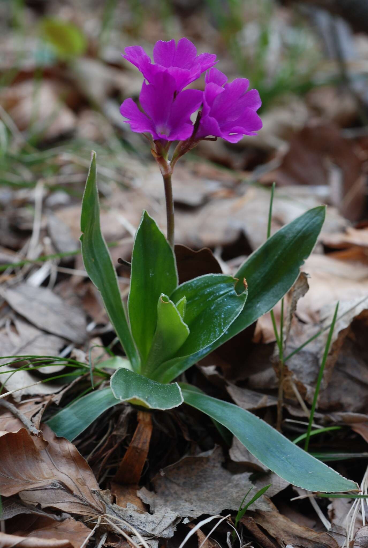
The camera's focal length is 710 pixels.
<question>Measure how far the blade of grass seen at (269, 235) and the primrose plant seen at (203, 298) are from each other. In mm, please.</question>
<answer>about 53 millimetres</answer>
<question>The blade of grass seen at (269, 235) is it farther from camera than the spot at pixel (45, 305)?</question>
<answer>no</answer>
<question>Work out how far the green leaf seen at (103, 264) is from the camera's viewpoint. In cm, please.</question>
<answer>about 34 centimetres</answer>
